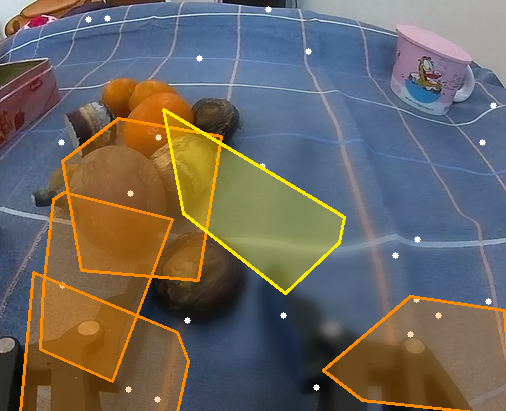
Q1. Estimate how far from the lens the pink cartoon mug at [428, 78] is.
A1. 26.4 cm

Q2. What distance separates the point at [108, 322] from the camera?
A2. 7.4 cm

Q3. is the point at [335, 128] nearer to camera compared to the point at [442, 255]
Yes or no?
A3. no

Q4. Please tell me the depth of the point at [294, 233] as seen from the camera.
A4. 14.8 cm

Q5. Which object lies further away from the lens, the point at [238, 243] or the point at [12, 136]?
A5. the point at [12, 136]

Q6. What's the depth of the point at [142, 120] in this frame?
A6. 15.9 cm

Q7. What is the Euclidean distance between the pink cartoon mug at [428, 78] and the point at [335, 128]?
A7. 16.3 cm

